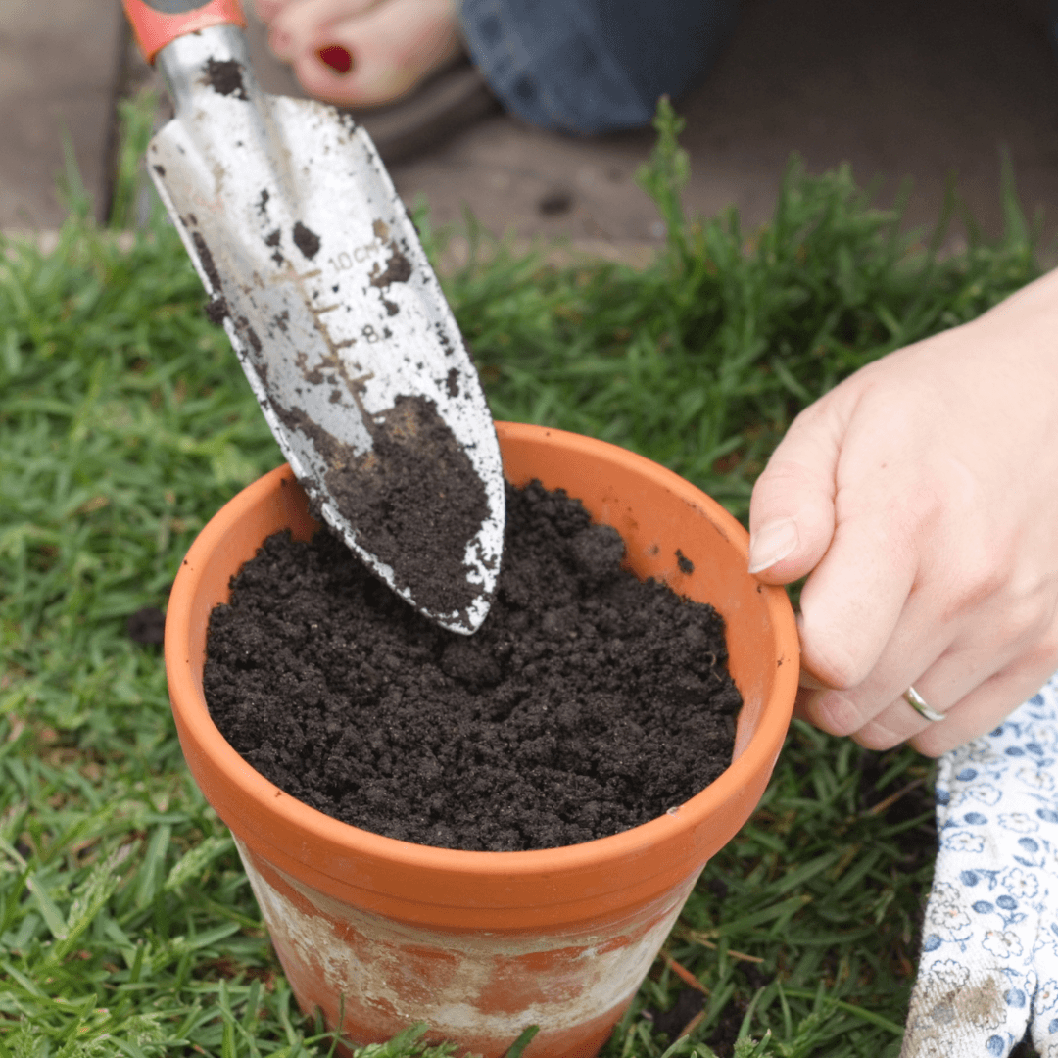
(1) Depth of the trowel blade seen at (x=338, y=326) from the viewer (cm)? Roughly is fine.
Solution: Depth: 46 centimetres.
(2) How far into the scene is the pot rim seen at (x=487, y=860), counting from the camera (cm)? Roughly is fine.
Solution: Somewhere near 36 centimetres.
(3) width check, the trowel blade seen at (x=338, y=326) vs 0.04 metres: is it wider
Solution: yes
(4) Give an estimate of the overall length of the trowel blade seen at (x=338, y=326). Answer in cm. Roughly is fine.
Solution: It's 18 centimetres long.
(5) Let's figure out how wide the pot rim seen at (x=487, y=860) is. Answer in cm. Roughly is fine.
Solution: That'd be about 14 centimetres.
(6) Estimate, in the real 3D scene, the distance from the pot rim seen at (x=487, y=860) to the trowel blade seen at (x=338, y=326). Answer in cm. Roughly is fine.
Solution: Just about 17 centimetres.
